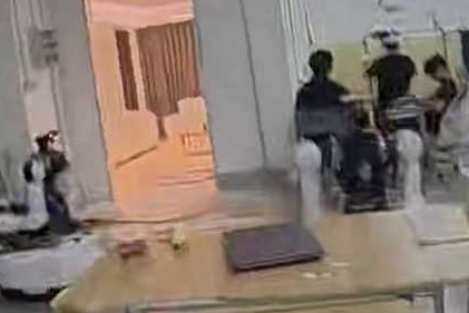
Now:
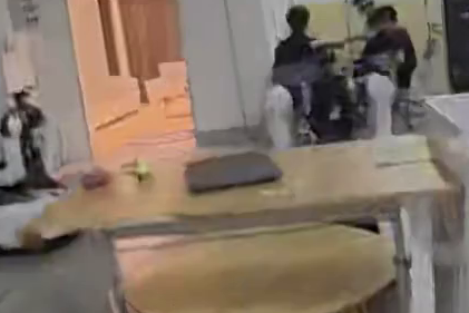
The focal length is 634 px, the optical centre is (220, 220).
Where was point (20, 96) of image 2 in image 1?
[44, 141]
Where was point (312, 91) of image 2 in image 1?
[342, 149]
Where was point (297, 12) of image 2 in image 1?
[320, 56]
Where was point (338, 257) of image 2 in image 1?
out of view
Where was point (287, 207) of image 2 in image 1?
[330, 292]
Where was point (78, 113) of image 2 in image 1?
[98, 150]
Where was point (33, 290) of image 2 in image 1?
out of view
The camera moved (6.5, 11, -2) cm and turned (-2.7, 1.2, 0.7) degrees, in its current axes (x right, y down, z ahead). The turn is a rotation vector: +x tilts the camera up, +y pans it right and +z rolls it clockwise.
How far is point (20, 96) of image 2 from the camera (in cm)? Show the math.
In image 1: (44, 141)
Lens distortion: too large to triangulate
Estimated depth: about 366.4 cm
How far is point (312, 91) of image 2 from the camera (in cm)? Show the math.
In image 1: (342, 149)
Lens distortion: small
With the camera's turn undone = (342, 149) rotated by (2.7, -1.2, -0.7) degrees = (328, 117)
Shift in y = 117 - 91 = 26 px
Pixels from centre = 117 - 220 = -103 px
Depth = (focal length * move down - pixels from centre * move ahead) / shift = (634 * 11 - (-103) * (-2)) / 26 = (6974 - 206) / 26 = 6768 / 26 = 260.3 cm
